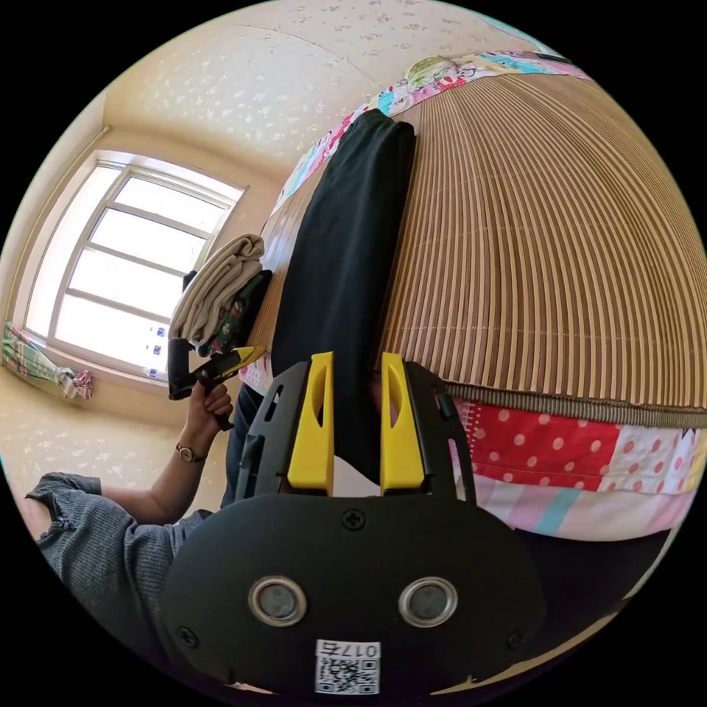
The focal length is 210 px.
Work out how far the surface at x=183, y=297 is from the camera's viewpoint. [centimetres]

39.4 centimetres

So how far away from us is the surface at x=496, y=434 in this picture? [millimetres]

110 millimetres

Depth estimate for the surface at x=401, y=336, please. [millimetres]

176 millimetres

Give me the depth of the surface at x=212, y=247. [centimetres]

124.2 centimetres

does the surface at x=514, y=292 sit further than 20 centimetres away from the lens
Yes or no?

No

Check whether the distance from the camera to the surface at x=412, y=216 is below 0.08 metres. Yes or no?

No

